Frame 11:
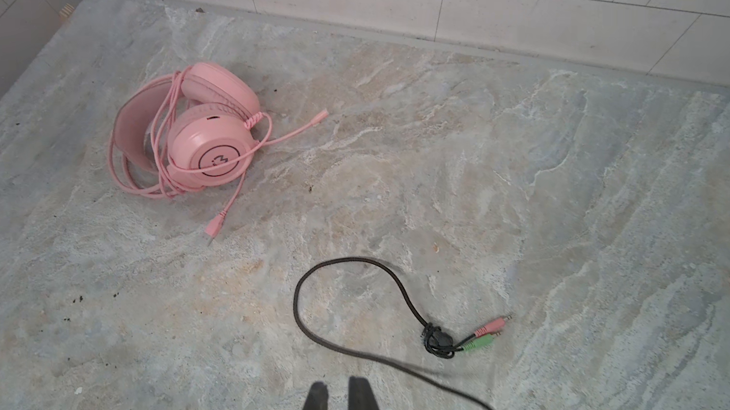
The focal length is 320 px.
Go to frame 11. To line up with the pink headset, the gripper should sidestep left.
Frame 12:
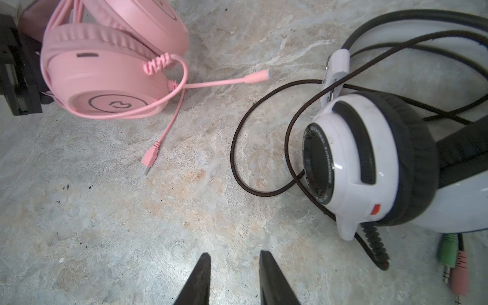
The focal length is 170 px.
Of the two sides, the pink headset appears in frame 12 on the left.
